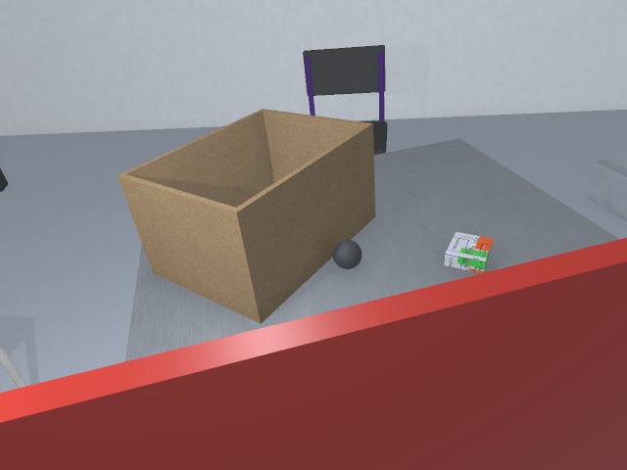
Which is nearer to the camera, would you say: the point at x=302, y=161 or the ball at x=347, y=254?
The ball at x=347, y=254
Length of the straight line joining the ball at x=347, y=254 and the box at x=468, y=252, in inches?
8.8 in
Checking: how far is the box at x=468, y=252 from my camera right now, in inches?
32.6 in
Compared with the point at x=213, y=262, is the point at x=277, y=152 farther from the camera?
Yes
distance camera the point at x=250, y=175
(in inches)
42.3 in
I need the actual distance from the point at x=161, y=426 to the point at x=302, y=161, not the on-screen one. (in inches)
34.2 in
